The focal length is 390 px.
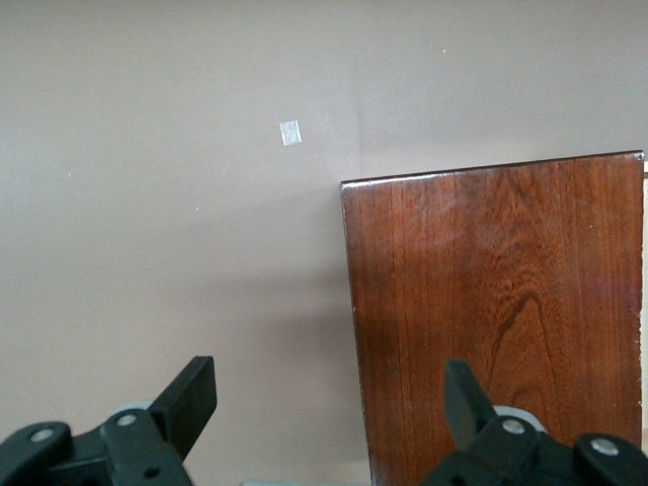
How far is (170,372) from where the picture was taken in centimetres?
58.0

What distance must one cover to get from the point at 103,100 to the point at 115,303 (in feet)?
0.928

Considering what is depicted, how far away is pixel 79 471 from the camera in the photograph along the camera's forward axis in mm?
104

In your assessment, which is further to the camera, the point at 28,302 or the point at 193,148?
the point at 28,302

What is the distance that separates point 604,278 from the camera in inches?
13.44

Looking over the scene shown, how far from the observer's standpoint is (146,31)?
514 mm

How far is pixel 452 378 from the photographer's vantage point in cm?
13.6

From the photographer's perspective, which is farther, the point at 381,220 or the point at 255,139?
the point at 255,139

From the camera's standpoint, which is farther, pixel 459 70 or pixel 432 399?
pixel 459 70

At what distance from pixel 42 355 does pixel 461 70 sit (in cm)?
72.4

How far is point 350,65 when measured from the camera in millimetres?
515

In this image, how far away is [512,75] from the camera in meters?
0.513

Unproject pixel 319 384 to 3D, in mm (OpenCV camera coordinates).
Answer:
(-11, 202, 578)

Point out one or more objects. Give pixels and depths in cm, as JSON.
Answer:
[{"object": "box", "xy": [496, 305], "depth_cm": 34.7}]

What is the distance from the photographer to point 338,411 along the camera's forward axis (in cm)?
58.3

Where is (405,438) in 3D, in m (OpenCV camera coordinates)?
(0.074, 0.180, 0.367)

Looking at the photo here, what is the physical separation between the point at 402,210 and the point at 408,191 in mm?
16
